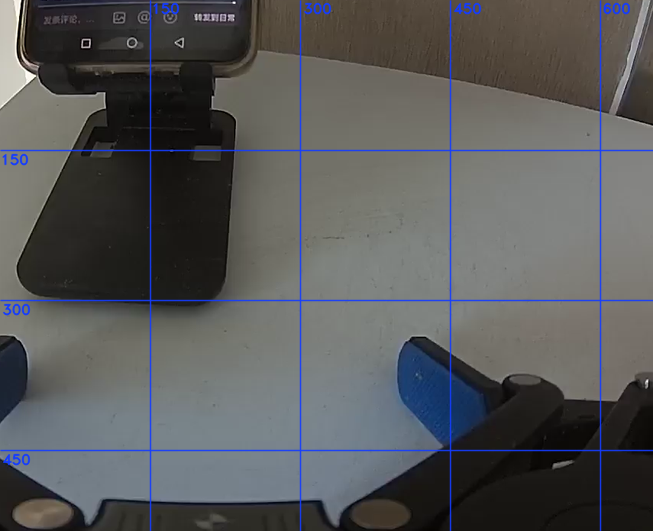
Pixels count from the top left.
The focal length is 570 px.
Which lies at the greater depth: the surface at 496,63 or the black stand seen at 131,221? the surface at 496,63
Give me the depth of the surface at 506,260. 20.6 cm, roughly.
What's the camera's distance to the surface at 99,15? The camera is 15.4 cm from the surface at 99,15.
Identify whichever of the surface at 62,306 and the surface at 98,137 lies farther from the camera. The surface at 98,137 is further away.
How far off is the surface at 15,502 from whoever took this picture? Depth: 5.8 cm.
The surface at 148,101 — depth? 21.9 cm, roughly.
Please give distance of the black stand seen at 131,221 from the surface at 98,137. About 6.6 cm, straight-line.
